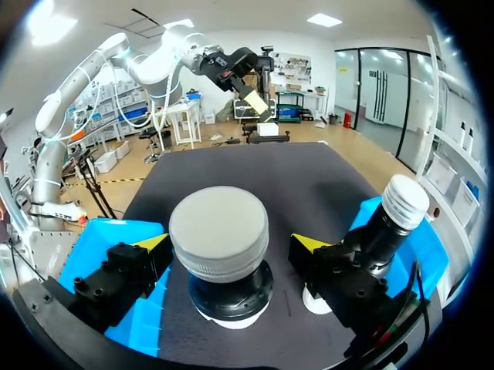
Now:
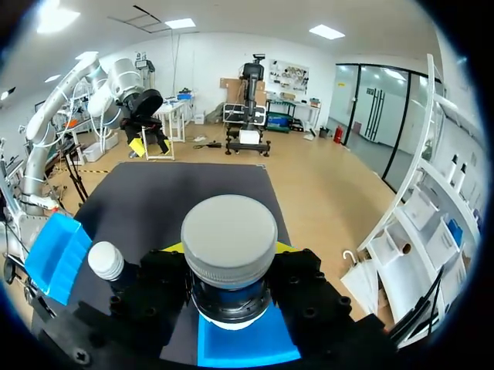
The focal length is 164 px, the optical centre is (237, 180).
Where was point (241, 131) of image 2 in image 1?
[259, 124]
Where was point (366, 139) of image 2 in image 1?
[373, 121]
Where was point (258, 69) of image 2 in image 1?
[268, 61]
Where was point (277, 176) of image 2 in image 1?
hidden
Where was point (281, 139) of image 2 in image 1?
[294, 130]
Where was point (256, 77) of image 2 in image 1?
[268, 69]
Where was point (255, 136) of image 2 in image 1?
[274, 128]
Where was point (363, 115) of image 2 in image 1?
[369, 97]
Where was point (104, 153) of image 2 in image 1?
[116, 162]
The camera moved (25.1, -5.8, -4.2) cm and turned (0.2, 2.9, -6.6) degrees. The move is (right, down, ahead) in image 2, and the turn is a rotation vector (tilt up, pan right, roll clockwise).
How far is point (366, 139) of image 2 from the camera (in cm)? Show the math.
Same point in image 1: (373, 121)
Lens distortion: too large to triangulate
Depth ≈ 274.7 cm
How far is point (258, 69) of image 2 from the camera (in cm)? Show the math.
Same point in image 1: (268, 61)
Lens distortion: too large to triangulate
Depth ≈ 194.9 cm
